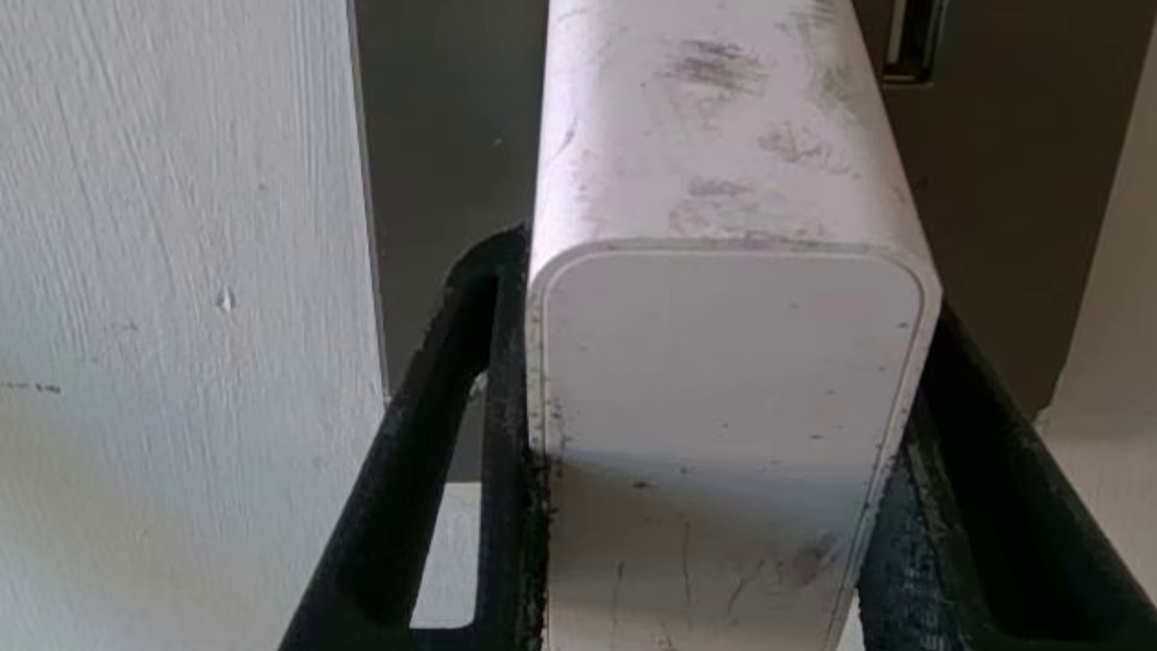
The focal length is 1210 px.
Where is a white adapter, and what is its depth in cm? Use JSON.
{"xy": [732, 301], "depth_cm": 9.1}
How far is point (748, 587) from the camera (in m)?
0.114
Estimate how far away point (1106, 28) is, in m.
0.131
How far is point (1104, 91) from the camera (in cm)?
13.5
